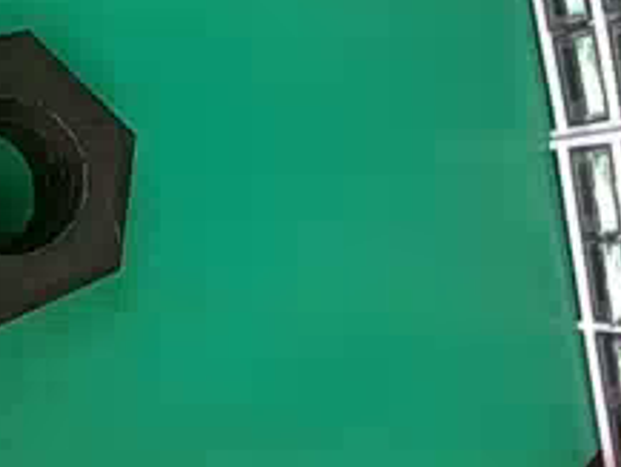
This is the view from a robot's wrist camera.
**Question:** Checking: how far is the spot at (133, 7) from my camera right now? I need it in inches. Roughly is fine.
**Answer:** 11in.

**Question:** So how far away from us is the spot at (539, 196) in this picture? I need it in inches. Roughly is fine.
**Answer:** 21in.

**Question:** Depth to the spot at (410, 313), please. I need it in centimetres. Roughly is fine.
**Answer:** 40cm.

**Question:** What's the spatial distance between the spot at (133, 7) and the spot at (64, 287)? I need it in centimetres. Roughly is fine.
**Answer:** 14cm.

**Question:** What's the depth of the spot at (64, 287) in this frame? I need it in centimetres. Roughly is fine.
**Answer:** 20cm.

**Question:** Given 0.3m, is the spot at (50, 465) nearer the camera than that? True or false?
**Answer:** True.

